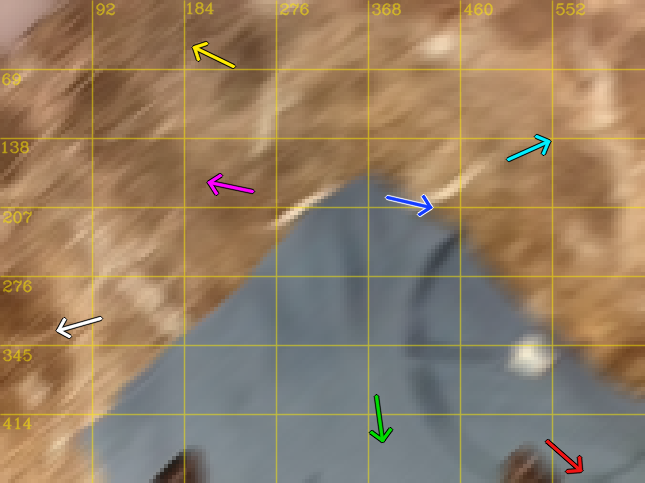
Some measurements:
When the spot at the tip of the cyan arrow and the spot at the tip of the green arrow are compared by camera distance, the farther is the spot at the tip of the cyan arrow.
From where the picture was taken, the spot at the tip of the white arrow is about 365 mm away.
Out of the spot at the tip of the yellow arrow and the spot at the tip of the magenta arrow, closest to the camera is the spot at the tip of the magenta arrow.
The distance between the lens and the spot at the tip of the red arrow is 222 mm.
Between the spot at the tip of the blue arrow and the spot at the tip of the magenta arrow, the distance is 151 mm.
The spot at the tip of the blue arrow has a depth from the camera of 314 mm.
